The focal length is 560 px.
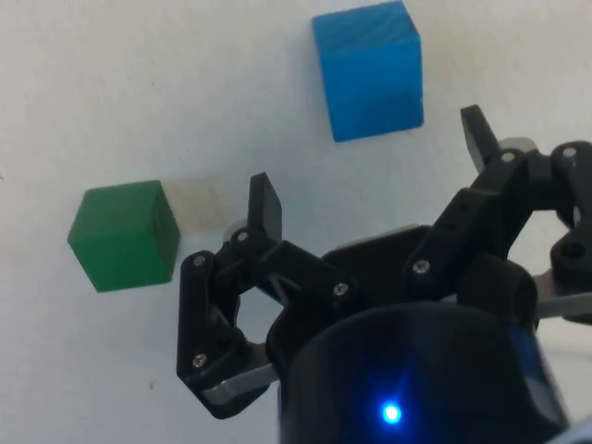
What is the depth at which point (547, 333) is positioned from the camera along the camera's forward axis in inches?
19.81

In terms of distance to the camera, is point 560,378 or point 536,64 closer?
point 536,64

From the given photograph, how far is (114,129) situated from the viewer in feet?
1.14

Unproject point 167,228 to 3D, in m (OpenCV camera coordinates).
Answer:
(-0.087, -0.002, 0.378)

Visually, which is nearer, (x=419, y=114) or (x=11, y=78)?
(x=419, y=114)

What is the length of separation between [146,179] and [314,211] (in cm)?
11.7

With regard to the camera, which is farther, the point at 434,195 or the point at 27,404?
the point at 27,404

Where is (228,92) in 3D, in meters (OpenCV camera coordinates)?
(-0.041, -0.083, 0.335)

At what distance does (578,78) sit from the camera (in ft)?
1.11

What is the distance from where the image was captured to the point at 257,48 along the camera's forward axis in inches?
12.51

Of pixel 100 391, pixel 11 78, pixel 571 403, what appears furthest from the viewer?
pixel 571 403

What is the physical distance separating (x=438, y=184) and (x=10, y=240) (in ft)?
1.00

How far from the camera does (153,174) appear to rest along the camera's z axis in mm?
371

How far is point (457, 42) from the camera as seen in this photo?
0.32m

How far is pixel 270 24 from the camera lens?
309 mm

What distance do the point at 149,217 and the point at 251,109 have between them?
0.09 metres

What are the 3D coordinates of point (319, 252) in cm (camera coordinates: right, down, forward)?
(1.7, 1.6, 42.7)

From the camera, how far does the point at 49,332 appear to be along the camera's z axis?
1.551ft

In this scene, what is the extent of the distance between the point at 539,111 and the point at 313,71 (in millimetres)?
145

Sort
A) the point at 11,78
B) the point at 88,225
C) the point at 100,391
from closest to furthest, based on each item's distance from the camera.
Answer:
1. the point at 11,78
2. the point at 88,225
3. the point at 100,391

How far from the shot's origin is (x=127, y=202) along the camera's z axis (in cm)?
36.1

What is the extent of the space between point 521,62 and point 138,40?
0.22 m

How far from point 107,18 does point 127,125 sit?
66mm
